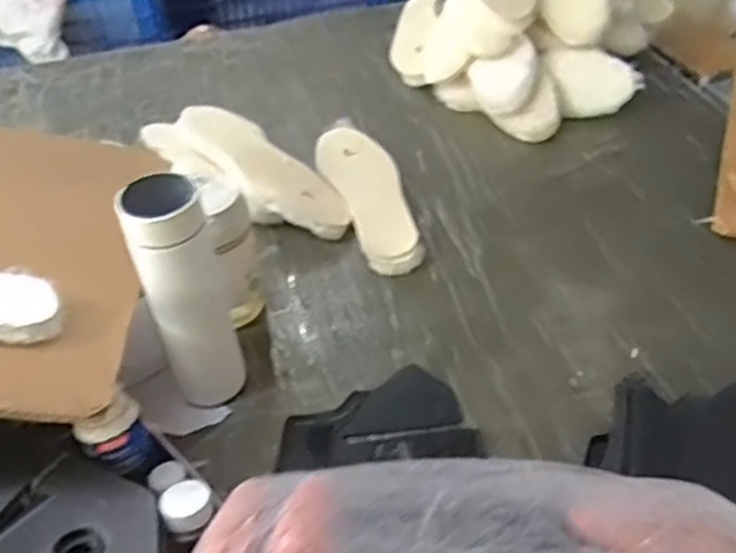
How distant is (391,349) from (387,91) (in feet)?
1.53

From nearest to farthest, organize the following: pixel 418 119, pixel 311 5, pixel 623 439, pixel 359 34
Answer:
pixel 623 439, pixel 418 119, pixel 359 34, pixel 311 5

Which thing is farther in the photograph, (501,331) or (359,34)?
(359,34)

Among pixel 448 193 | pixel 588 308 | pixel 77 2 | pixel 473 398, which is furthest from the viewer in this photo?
pixel 77 2

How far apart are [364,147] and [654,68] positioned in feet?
1.51

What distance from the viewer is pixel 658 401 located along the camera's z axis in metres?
0.61

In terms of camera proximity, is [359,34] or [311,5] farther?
[311,5]

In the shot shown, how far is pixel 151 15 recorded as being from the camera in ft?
5.89

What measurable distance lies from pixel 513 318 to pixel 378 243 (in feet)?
0.57

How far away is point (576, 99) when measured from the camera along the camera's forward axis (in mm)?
977

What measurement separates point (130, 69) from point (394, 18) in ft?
1.36

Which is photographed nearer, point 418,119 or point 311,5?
point 418,119

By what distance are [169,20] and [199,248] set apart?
70.60 inches

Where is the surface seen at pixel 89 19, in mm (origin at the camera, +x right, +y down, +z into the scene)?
(-662, -609, 1756)

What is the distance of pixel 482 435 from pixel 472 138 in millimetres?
460

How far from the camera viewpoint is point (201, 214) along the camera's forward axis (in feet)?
1.89

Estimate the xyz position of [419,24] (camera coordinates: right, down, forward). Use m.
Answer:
(0.077, -0.377, 1.109)

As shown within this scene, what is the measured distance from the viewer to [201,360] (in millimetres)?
658

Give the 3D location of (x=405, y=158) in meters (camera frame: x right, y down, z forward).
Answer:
(0.048, -0.153, 0.956)

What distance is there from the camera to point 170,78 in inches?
43.22

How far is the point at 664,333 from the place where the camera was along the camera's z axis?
2.361 feet

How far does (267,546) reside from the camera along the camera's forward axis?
21.8 centimetres

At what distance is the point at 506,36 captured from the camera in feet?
3.15
